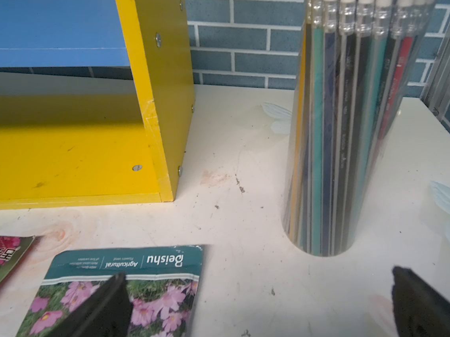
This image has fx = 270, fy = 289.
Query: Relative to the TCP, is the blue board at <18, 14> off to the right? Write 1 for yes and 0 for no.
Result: 0
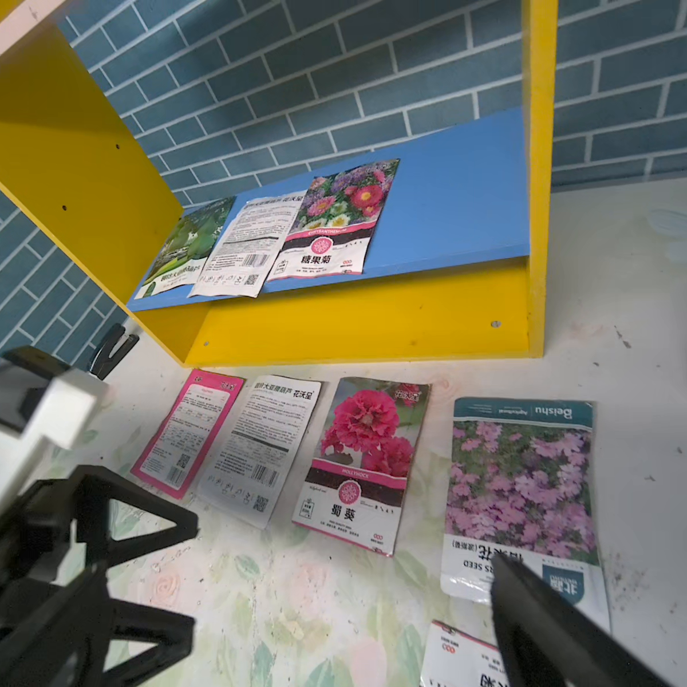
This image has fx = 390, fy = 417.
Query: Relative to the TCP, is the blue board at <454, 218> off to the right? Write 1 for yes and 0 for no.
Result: 1
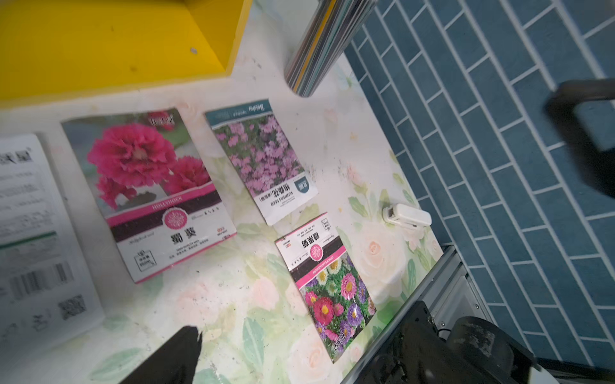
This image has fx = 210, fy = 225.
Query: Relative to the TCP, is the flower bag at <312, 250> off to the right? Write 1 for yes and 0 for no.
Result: 1
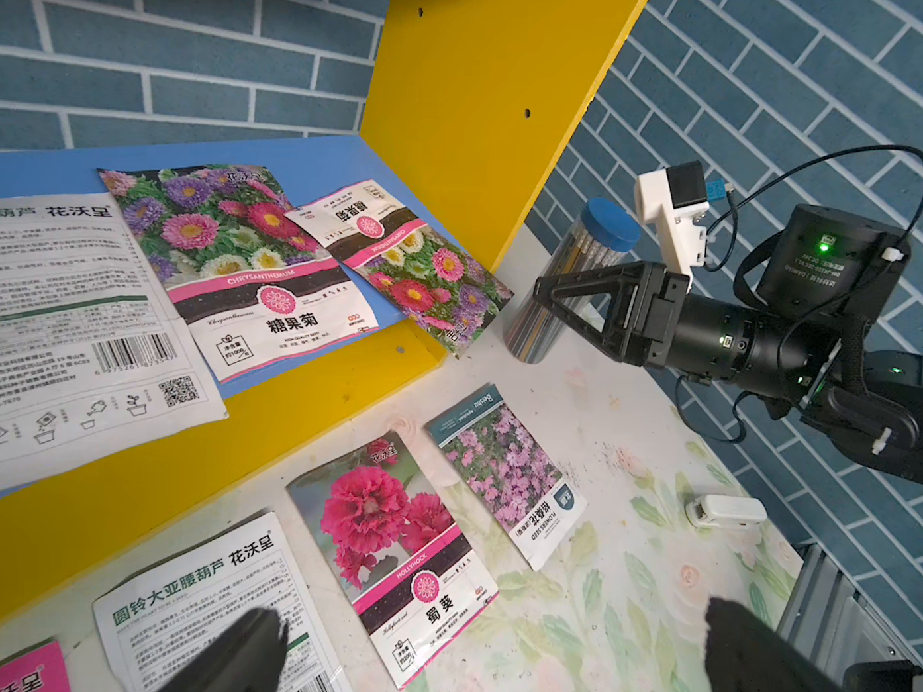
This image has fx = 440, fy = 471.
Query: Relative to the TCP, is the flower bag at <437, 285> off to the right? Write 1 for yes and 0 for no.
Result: 0
